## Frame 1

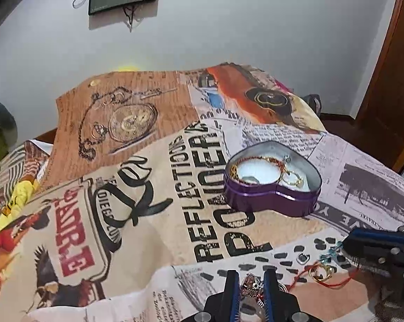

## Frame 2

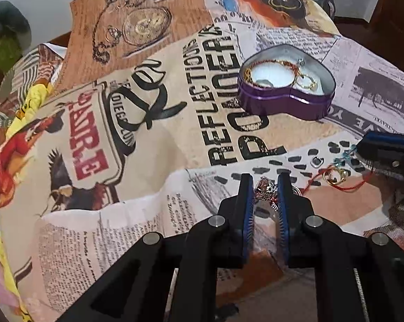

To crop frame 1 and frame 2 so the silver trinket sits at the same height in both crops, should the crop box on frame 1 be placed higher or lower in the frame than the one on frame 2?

lower

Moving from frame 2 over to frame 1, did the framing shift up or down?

up

